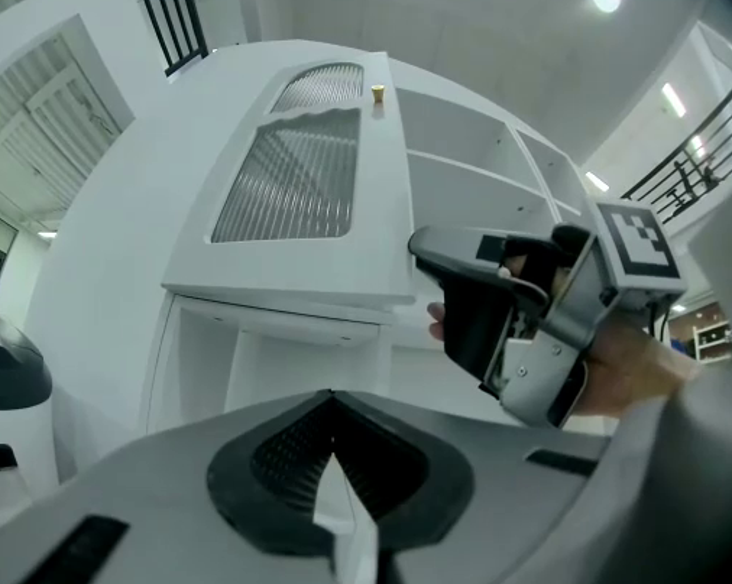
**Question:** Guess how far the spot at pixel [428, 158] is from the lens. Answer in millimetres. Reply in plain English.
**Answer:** In this image, the depth of the spot at pixel [428, 158] is roughly 371 mm.

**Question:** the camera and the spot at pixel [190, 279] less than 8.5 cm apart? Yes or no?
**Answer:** No.

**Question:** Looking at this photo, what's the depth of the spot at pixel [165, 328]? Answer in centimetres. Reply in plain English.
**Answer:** The spot at pixel [165, 328] has a depth from the camera of 20.4 cm.

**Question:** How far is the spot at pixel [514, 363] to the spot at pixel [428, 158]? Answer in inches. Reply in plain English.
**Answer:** distance from the spot at pixel [514, 363] to the spot at pixel [428, 158] is roughly 15.3 in

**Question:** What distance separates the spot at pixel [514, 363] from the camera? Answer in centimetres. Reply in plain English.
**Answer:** Looking through the camera, the spot at pixel [514, 363] is about 11.4 cm away.

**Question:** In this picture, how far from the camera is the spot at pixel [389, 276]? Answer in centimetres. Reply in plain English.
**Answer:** Looking through the camera, the spot at pixel [389, 276] is about 18.2 cm away.

